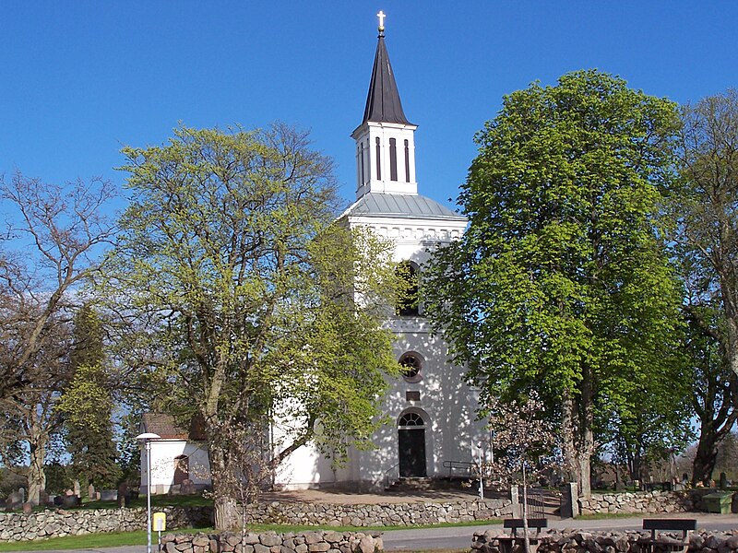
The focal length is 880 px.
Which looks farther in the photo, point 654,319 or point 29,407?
point 29,407

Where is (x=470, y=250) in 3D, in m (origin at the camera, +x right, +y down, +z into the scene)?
(3.75, -0.97, 32.56)

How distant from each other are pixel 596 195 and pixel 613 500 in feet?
34.1

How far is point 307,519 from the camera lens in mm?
28281

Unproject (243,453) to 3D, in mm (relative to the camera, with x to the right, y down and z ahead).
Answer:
(-3190, 4499, 22250)

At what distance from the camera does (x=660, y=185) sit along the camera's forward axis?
3186 cm

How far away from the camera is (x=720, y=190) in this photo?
30219 millimetres

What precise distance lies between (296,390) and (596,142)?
13.8 meters

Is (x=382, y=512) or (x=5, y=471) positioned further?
(x=5, y=471)

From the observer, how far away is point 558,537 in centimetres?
1850

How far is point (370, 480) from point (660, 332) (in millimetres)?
13591

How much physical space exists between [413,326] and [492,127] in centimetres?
973

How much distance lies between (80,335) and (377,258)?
10459 millimetres

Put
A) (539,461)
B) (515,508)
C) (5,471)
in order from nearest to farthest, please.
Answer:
(515,508) → (539,461) → (5,471)

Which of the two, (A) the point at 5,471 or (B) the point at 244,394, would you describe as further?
(A) the point at 5,471

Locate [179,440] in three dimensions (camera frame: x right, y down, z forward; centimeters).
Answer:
(-1107, 956, 5128)

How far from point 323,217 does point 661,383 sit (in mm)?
13127

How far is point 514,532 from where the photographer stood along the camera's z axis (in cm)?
1856

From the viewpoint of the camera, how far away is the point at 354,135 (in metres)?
43.3

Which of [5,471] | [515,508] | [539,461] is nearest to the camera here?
[515,508]

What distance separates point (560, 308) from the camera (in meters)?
29.7

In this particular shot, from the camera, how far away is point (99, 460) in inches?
1811

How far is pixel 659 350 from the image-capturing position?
101 feet
